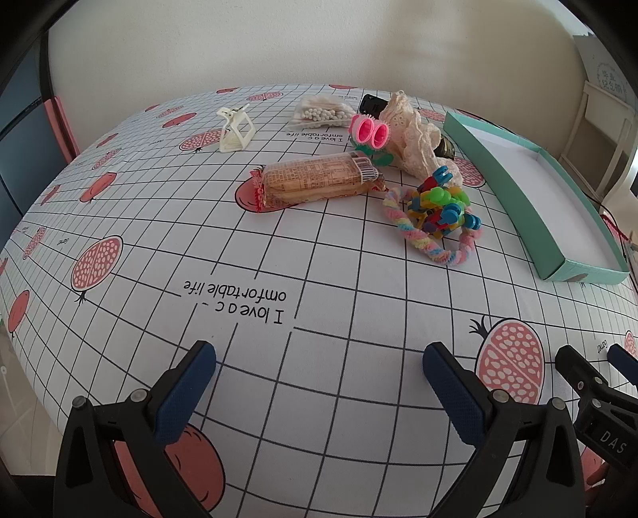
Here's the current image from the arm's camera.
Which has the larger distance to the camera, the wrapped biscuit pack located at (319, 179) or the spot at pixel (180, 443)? The wrapped biscuit pack located at (319, 179).
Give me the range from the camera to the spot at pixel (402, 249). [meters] 0.154 m.
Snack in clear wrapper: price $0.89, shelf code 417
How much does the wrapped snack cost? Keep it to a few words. It costs $0.89.
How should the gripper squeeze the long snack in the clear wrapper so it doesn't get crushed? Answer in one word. Gently
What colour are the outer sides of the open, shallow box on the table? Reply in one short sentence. The sides of the box are teal green.
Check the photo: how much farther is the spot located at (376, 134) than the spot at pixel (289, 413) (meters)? 0.057 m.
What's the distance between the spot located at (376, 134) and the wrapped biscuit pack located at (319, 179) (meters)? 0.057 m.
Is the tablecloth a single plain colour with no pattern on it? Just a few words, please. No, it's patterned.
